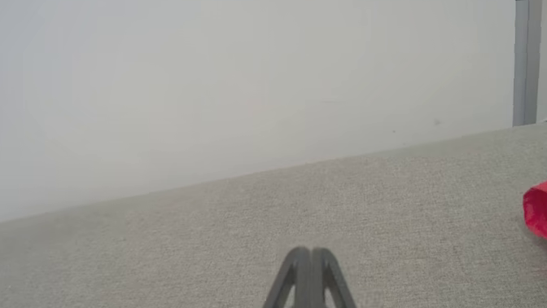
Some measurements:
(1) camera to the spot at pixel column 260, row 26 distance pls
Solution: 564 mm
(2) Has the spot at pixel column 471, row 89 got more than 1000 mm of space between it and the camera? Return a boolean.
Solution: false
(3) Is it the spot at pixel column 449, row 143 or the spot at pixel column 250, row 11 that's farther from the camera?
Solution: the spot at pixel column 250, row 11
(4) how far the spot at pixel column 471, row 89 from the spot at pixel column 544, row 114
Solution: 143 mm
